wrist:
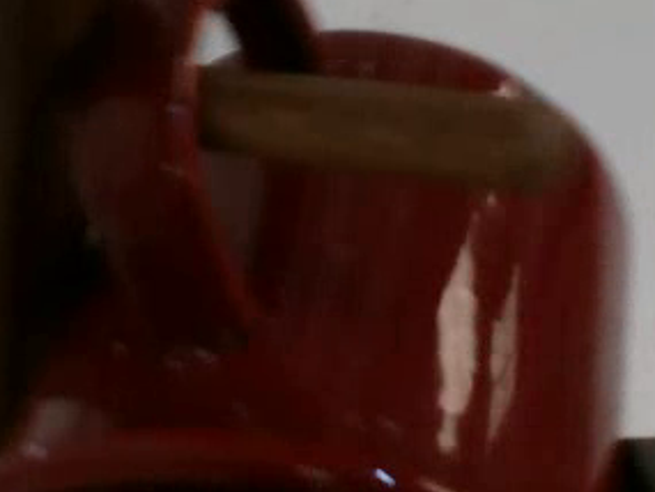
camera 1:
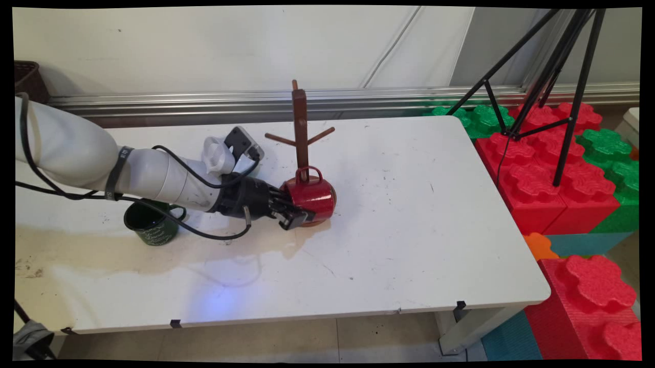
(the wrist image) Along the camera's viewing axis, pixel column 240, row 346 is 0.141 m out.
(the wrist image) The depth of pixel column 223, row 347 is 0.141 m.
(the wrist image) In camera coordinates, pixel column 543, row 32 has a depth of 0.391 m.
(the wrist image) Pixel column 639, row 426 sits 0.326 m from the camera.
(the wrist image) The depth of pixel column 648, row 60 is 0.393 m.
